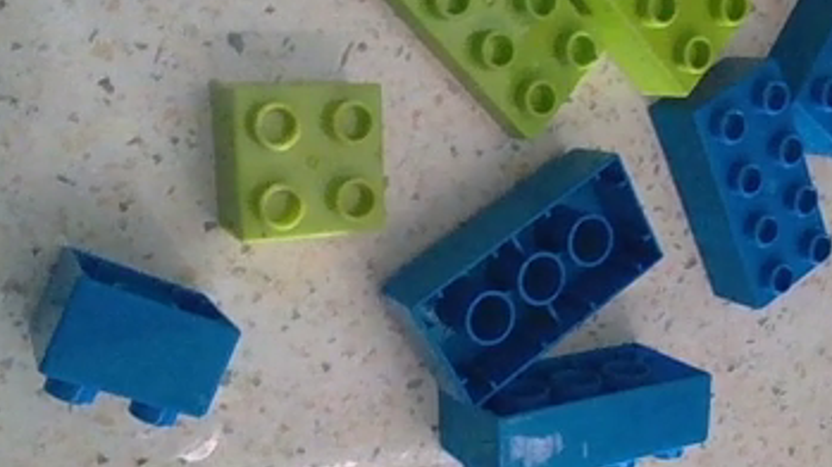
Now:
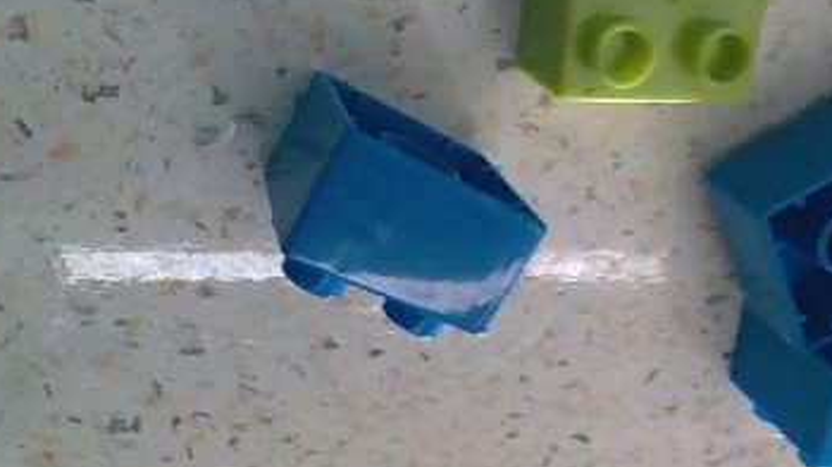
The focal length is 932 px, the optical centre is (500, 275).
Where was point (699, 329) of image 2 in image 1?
[408, 410]
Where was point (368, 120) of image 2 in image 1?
[104, 275]
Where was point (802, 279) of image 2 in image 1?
[458, 352]
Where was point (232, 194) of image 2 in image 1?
[5, 347]
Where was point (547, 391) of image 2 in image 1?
out of view
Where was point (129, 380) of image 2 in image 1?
out of view
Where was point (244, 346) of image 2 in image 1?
out of view
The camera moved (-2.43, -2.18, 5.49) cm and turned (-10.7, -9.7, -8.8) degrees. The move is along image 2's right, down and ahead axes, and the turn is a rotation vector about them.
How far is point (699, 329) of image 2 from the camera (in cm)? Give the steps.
Same point in image 1: (408, 410)
Lens distortion: small
Without the rotation = (408, 410) rotated by (10.7, 9.7, 8.8) degrees = (560, 232)
Disparity in x = 560 - 699 = -139 px
Pixels from centre = 560 - 500 = 60 px
Depth = (focal length × move right - pixels from centre × move ahead) / disparity = (932 × (-2.43) - 60 × 5.49) / (-139) = (-2264.76 - 329.4) / (-139) = -2594.16 / (-139) = 18.7 cm
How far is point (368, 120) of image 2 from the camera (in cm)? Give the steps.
Same point in image 1: (104, 275)
Lens distortion: small
Without the rotation = (104, 275) rotated by (10.7, 9.7, 8.8) degrees = (290, 57)
Disparity in x = 290 - 368 = -78 px
Pixels from centre = 290 - 500 = -210 px
Depth = (focal length × move right - pixels from centre × move ahead) / disparity = (932 × (-2.43) - (-210) × 5.49) / (-78) = (-2264.76 - (-1152.9)) / (-78) = -1111.86 / (-78) = 14.3 cm
